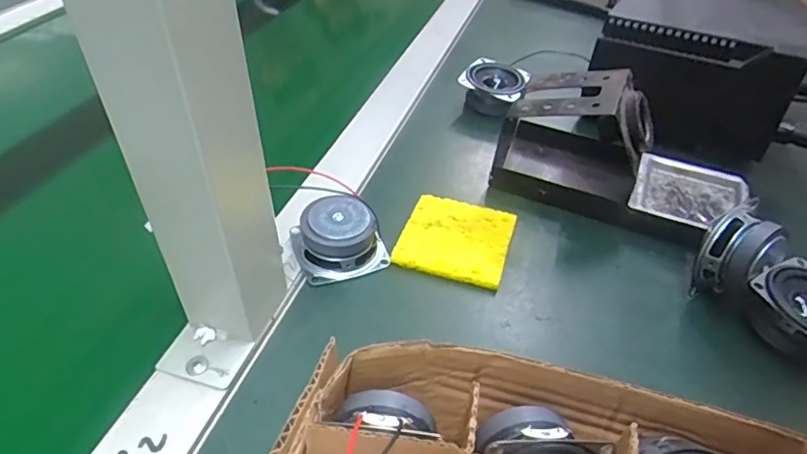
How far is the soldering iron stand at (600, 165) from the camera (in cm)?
35.7
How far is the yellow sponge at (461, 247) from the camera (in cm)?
33.9
